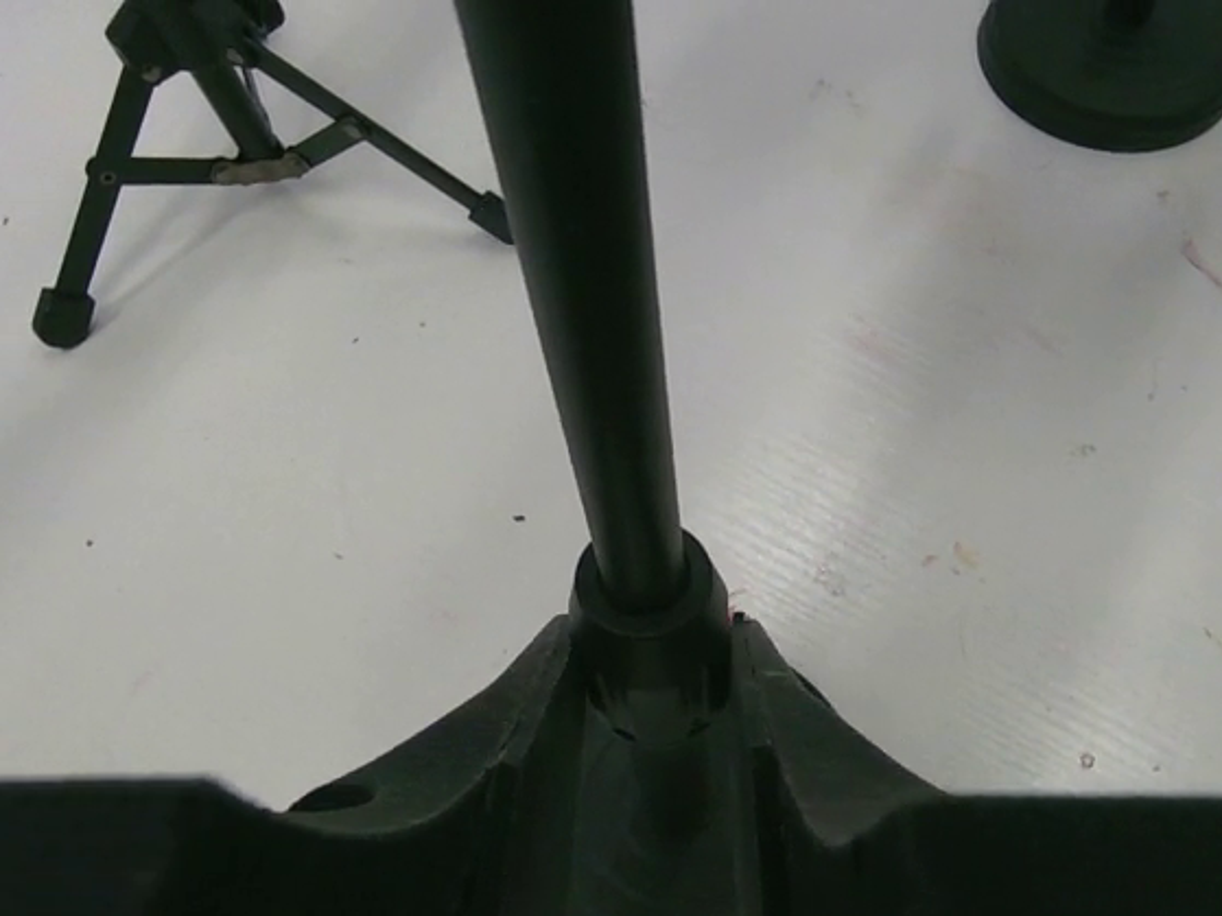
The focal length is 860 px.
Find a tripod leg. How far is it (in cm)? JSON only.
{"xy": [66, 304], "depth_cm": 30.4}
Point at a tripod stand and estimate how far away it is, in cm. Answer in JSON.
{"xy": [162, 38], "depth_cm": 26.8}
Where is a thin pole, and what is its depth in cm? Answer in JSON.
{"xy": [551, 60], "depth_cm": 6.1}
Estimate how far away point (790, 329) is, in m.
0.317
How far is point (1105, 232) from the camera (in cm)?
33.3
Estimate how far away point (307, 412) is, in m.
0.306
